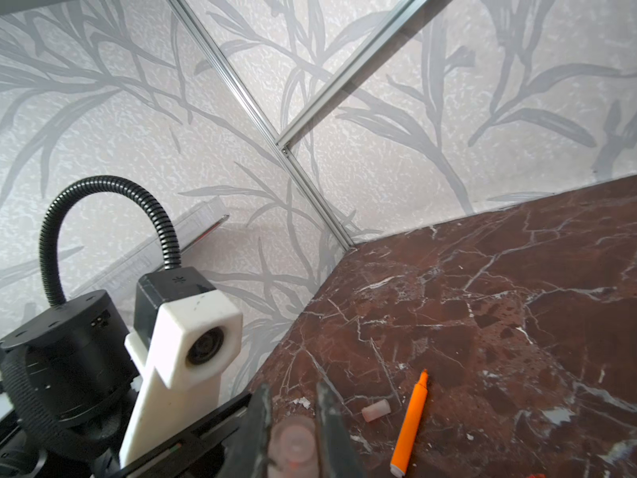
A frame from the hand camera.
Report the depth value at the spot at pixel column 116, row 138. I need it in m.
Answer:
Estimated at 0.607 metres.
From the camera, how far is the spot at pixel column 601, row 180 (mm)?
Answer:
About 495 millimetres.
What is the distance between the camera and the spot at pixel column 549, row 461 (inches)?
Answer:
It's 9.8 inches away.
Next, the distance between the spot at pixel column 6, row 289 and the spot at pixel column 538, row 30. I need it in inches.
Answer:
Looks like 39.5 inches.
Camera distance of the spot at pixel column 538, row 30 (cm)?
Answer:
43.5 centimetres or so.
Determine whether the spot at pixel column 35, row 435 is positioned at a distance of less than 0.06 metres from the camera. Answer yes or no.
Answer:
No
